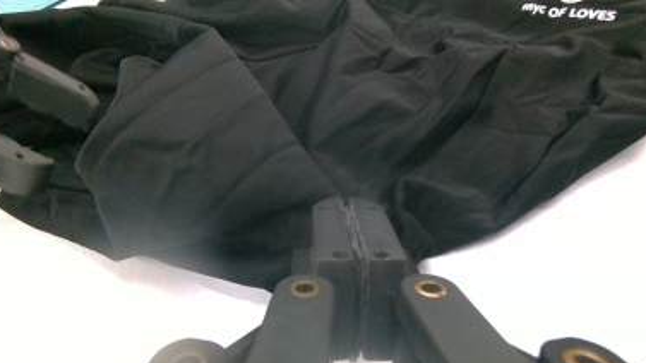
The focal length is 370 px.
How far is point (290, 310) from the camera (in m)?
0.07
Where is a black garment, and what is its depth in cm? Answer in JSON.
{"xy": [436, 107], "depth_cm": 17.6}
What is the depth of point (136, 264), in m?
0.16
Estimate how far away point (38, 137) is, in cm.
20.8
